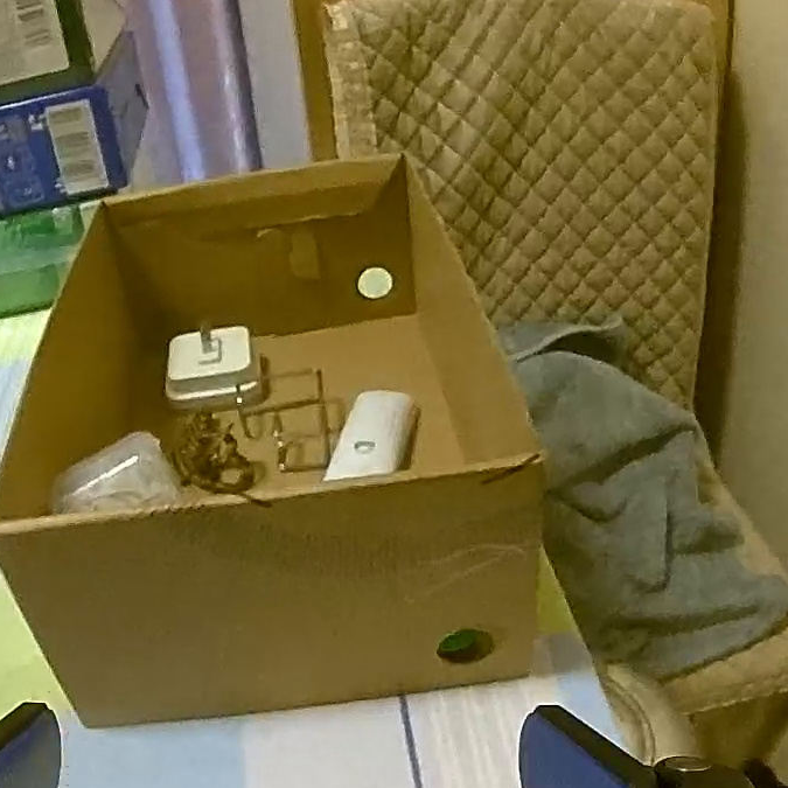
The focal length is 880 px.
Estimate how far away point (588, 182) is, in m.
0.84
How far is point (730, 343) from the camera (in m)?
1.00
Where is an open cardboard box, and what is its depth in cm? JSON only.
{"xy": [293, 600], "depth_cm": 34.5}
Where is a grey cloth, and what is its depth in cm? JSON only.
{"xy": [643, 507], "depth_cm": 81.2}
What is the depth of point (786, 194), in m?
0.81
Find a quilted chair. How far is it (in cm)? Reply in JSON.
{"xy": [538, 98], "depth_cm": 78.6}
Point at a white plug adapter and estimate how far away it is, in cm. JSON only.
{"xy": [214, 367], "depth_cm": 56.6}
